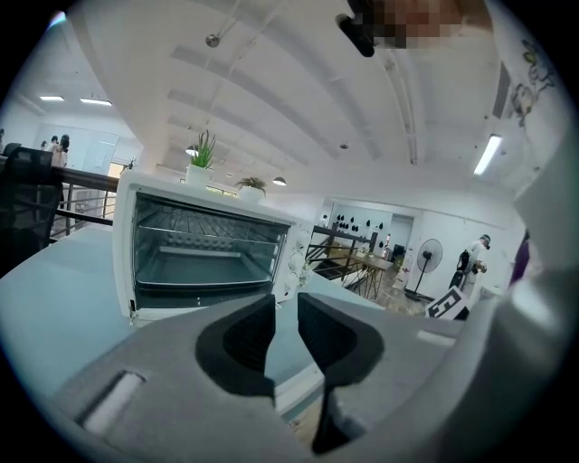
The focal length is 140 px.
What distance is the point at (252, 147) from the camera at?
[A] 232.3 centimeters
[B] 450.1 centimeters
B
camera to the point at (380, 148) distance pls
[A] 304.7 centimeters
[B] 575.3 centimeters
A
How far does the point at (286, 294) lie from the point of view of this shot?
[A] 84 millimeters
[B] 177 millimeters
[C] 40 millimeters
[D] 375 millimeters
D
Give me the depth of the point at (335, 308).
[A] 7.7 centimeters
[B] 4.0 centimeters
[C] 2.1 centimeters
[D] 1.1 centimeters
A
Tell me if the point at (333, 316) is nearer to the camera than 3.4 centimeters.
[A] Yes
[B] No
B
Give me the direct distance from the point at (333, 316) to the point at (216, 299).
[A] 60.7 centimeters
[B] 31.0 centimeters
B
